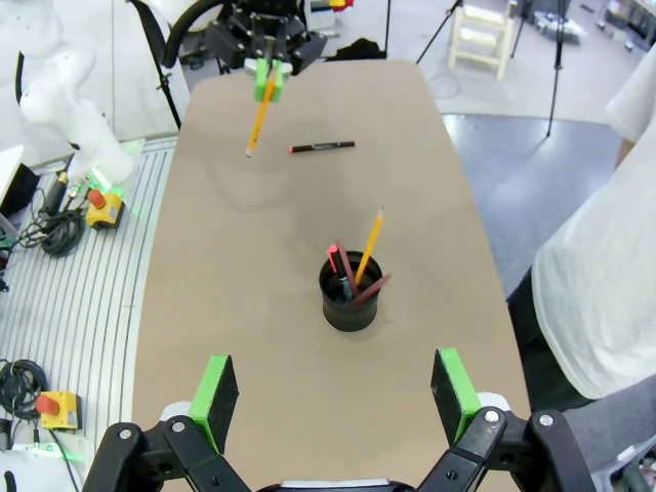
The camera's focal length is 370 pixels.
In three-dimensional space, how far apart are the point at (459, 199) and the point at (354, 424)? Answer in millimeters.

~436 mm

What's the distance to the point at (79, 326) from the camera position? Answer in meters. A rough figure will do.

0.70 m from the camera.

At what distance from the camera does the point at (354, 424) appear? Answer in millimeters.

476 mm or so.

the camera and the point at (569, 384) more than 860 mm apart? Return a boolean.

False

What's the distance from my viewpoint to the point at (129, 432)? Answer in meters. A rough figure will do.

Its depth is about 0.09 m.

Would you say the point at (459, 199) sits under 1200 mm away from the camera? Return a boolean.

True

